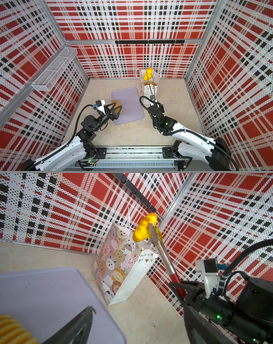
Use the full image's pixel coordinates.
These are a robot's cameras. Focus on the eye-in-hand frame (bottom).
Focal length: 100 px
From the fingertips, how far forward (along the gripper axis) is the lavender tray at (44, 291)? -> 17.0 cm.
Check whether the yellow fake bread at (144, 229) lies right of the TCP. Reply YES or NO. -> YES.
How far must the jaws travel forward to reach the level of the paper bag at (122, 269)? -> 24.6 cm.
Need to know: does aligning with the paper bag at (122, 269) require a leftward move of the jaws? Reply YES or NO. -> YES.
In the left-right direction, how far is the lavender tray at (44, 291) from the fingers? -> Left: 29.7 cm.
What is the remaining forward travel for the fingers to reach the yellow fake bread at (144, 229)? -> 27.8 cm.
